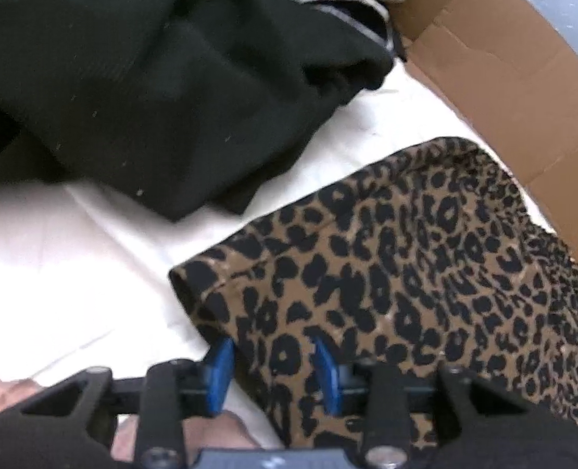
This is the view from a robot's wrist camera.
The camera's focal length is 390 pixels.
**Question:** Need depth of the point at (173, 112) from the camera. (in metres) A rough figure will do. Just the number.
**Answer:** 0.17

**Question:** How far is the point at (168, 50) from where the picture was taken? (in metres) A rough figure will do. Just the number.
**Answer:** 0.17

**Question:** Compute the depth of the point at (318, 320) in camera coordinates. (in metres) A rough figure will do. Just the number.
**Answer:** 0.19

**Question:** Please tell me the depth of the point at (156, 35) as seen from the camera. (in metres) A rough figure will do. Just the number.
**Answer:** 0.16

